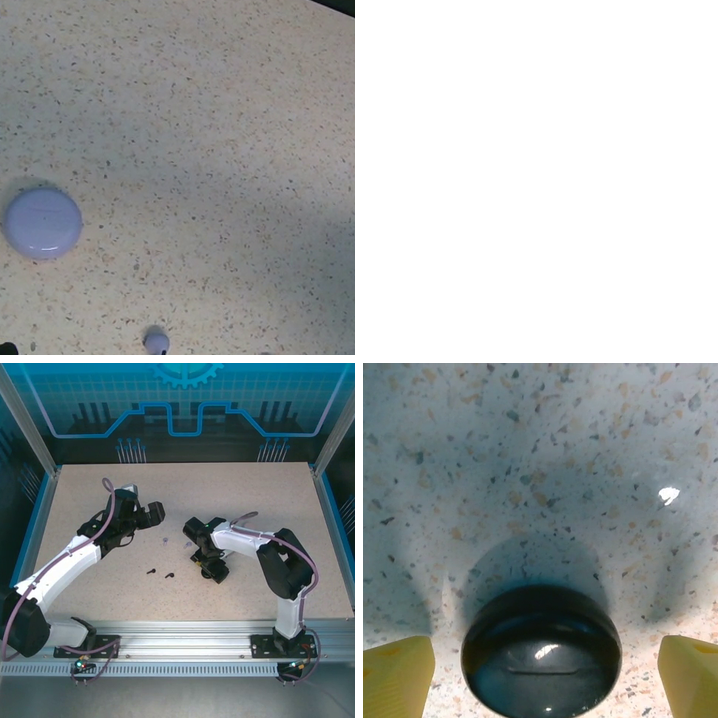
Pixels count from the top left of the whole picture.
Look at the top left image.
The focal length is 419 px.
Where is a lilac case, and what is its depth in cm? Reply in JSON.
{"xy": [42, 222], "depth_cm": 27.0}
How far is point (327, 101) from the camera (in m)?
0.457
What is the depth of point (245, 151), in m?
0.385
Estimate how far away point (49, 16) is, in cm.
34.8
